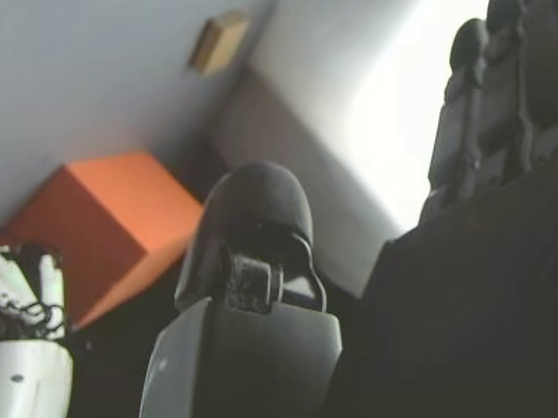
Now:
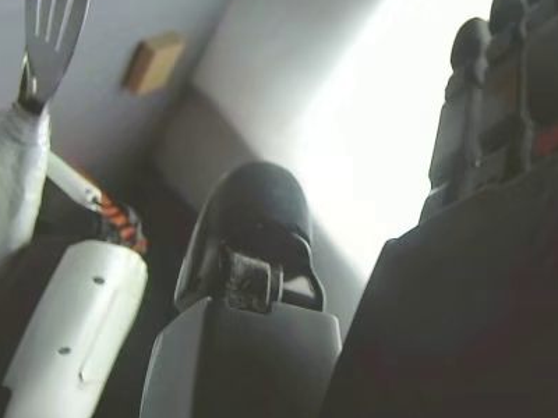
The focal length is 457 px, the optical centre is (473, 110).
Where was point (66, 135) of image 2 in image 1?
[134, 114]
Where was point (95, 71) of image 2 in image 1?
[167, 48]
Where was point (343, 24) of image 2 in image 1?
out of view
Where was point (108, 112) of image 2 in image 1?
[175, 90]
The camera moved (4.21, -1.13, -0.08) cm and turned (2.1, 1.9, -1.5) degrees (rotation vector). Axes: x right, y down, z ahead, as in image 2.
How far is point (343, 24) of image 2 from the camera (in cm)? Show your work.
Same point in image 1: out of view, so can't triangulate
Depth: about 40.9 cm
